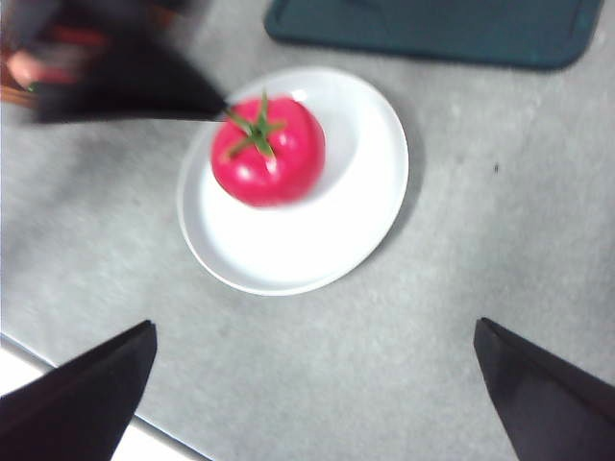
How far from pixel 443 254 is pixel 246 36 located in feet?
0.92

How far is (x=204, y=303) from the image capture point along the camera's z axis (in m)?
0.34

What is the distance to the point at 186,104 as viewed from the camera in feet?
0.66

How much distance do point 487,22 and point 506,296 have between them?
0.681ft

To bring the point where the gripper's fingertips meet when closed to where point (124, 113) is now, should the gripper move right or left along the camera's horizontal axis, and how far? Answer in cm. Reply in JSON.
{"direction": "left", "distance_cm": 8.8}

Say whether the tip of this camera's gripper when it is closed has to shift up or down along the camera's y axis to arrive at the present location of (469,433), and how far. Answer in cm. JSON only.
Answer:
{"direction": "down", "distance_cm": 9.0}

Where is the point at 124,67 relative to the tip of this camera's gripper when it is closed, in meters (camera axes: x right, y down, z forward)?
(-0.083, -0.099, 0.064)

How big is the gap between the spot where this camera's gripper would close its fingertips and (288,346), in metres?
0.19

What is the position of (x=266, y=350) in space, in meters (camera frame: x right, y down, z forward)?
(-0.035, 0.087, 0.311)

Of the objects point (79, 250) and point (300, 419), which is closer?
point (300, 419)

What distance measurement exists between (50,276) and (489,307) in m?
0.37

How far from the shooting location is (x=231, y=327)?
0.33 metres

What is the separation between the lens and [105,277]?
378 mm

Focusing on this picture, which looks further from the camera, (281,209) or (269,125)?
(281,209)

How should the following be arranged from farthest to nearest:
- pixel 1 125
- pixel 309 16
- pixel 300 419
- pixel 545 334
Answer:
pixel 1 125 → pixel 309 16 → pixel 300 419 → pixel 545 334

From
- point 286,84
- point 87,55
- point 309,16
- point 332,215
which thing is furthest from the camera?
point 309,16

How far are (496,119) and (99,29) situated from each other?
25.2 centimetres

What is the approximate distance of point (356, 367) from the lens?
28.6cm

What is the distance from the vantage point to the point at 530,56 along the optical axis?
1.007ft

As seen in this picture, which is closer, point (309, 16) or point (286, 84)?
point (286, 84)

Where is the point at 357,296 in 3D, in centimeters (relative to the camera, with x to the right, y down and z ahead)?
(3.0, 4.7, 30.1)

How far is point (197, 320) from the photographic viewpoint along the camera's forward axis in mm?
336

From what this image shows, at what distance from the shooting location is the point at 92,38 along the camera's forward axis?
181 millimetres

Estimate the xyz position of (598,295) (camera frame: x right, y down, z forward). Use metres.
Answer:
(0.166, 0.039, 0.255)

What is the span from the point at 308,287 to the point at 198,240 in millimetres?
103

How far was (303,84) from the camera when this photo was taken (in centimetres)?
35.9

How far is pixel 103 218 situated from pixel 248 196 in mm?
179
